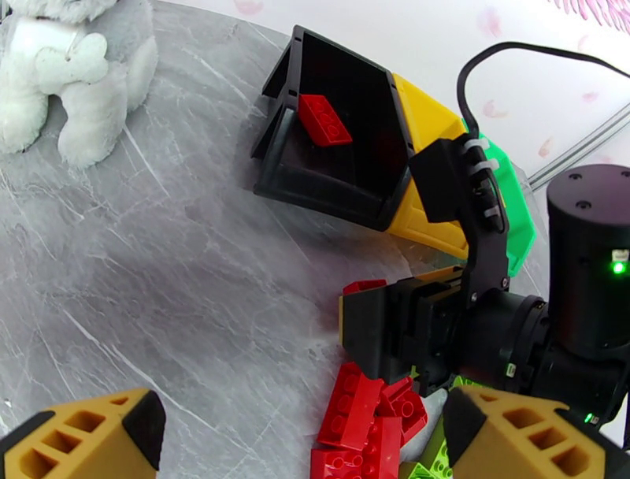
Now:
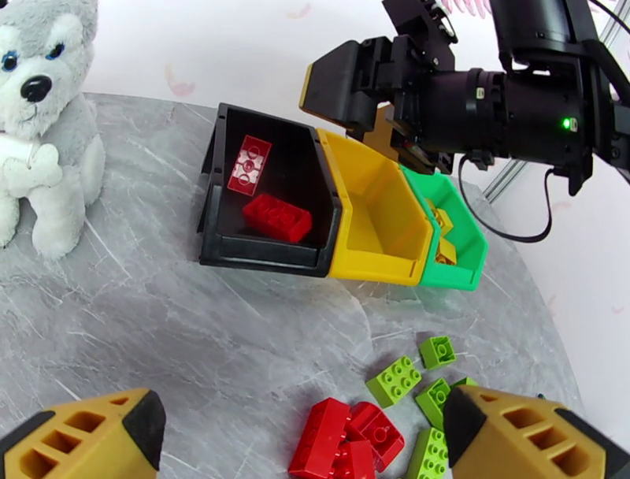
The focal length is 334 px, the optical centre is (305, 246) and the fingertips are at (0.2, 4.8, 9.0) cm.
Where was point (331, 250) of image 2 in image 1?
[397, 204]
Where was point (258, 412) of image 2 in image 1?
[292, 370]
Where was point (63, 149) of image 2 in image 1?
[113, 41]
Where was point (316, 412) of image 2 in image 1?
[346, 374]
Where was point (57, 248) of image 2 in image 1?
[86, 155]
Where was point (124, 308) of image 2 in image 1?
[156, 232]
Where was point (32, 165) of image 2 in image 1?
[72, 57]
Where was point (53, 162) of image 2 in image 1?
[99, 55]
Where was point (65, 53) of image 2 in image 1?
out of view
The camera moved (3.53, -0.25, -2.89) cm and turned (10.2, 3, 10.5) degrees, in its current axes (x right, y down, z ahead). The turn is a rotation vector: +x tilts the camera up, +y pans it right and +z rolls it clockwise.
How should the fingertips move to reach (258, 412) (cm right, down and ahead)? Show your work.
In image 1: (292, 370)
Lens distortion: too large to triangulate
Depth ≈ 23.1 cm
Right of the camera ≈ -3.6 cm
Down from the camera ≈ 12.8 cm
Offset = (right, down, depth) − fingertips = (-3.6, 12.8, 23.1) − (0.2, 4.8, 9.0) = (-3.8, 8.0, 14.1) cm
Between the fingers? no
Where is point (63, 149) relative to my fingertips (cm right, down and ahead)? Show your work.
In image 1: (113, 41)
Lens distortion: too large to triangulate
Depth ≈ 18.4 cm
Right of the camera ≈ -17.9 cm
Down from the camera ≈ -7.2 cm
Offset = (right, down, depth) − fingertips = (-17.9, -7.2, 18.4) − (0.2, 4.8, 9.0) = (-18.1, -12.0, 9.4) cm
Between the fingers? no
